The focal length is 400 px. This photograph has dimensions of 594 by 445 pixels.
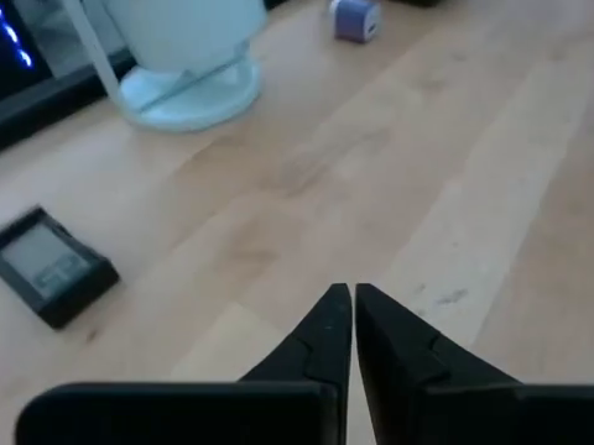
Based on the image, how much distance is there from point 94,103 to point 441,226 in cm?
25.9

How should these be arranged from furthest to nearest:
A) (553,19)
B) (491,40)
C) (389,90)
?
(553,19) → (491,40) → (389,90)

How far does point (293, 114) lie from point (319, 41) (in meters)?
0.114

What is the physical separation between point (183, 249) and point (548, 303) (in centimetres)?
16.6

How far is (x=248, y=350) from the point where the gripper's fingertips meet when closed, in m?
0.069

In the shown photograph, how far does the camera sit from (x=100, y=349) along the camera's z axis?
16.5 centimetres

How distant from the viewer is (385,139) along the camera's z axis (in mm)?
248

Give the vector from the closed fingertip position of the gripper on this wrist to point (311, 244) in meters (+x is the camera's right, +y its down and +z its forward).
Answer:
(-0.007, -0.010, 0.086)

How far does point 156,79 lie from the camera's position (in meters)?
0.283

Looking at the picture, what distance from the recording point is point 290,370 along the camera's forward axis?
0.061 m

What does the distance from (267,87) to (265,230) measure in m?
0.143

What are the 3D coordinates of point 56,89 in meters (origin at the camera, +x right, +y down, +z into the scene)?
(-0.167, -0.092, 0.284)

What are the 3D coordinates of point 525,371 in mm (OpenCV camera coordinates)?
(86, 56, 145)

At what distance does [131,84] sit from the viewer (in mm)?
279

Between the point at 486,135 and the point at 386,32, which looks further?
the point at 386,32

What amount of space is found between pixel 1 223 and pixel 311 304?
17.4cm

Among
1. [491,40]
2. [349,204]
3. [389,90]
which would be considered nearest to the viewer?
[349,204]

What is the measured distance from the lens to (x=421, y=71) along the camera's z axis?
0.301m

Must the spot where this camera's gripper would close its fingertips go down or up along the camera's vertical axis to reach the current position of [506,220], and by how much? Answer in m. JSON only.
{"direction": "up", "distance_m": 0.021}

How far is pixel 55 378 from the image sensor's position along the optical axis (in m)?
0.158

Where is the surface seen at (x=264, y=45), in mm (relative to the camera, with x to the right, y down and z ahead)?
(-28, -153, 348)

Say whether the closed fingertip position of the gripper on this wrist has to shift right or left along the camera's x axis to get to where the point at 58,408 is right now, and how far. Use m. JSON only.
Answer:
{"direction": "left", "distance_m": 0.036}

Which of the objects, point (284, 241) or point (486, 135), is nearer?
point (284, 241)

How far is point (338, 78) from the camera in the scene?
30.2 centimetres

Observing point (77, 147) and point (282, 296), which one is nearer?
point (282, 296)

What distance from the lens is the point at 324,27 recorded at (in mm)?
367

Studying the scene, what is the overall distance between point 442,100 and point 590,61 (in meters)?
0.132
